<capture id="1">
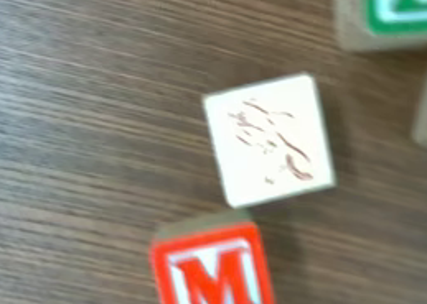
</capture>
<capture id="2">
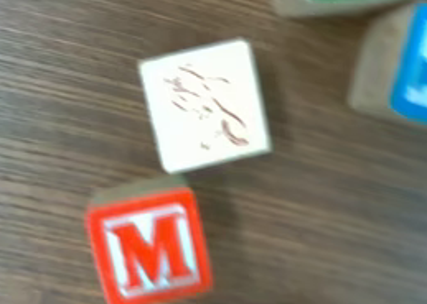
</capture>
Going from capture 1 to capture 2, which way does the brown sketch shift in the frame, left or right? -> Left
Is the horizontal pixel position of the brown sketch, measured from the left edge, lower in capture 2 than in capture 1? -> Yes
